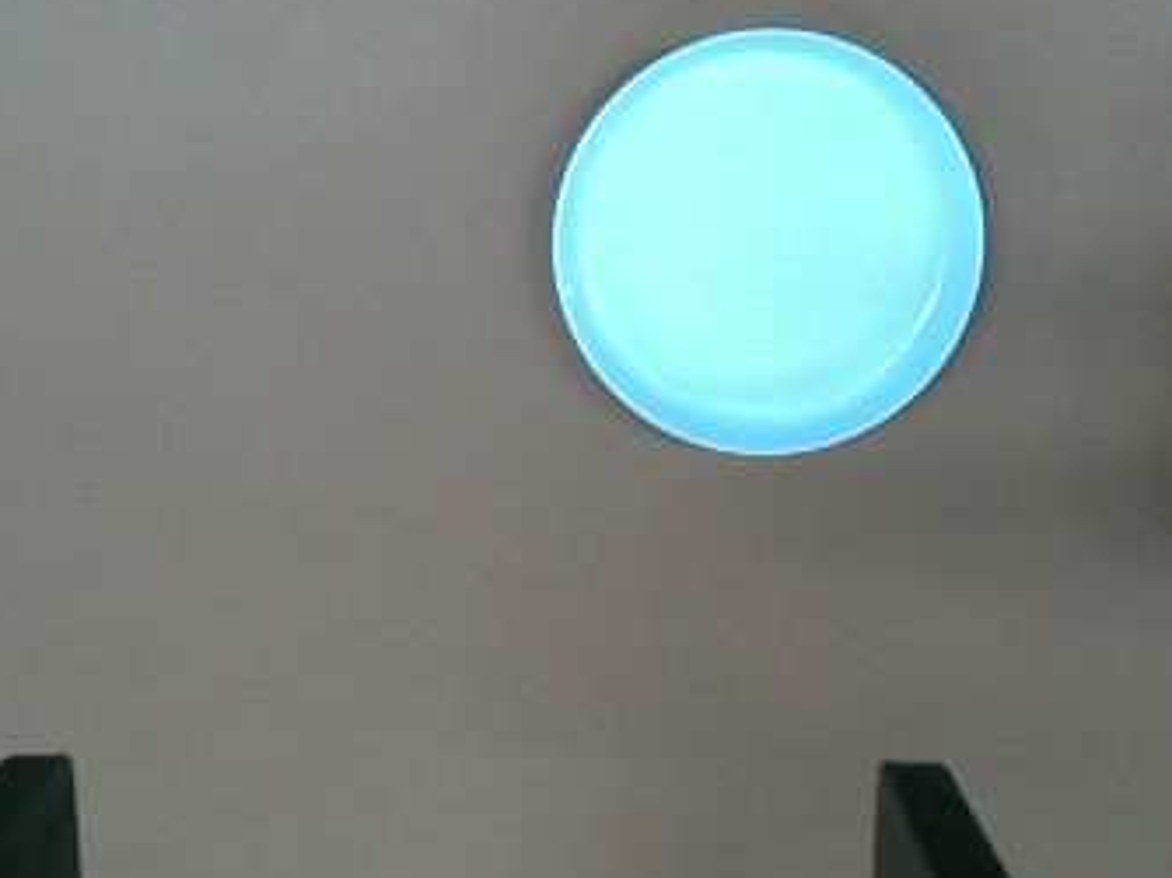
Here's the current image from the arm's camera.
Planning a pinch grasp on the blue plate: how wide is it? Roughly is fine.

19 cm

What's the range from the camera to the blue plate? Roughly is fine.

60 cm

